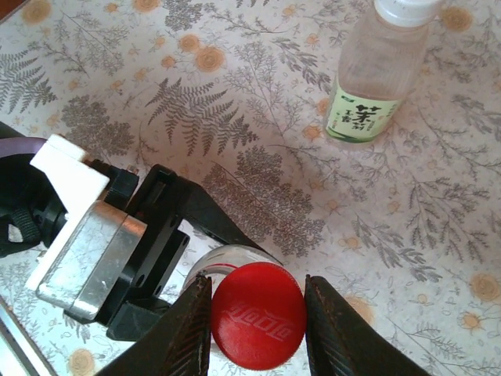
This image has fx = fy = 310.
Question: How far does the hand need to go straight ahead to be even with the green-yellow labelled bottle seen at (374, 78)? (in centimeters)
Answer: approx. 17cm

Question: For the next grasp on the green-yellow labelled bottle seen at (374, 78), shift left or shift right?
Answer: right

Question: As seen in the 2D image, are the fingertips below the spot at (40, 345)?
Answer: no

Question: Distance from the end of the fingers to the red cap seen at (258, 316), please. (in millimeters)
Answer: approx. 8mm

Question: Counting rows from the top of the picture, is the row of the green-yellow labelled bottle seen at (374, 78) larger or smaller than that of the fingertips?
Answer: smaller

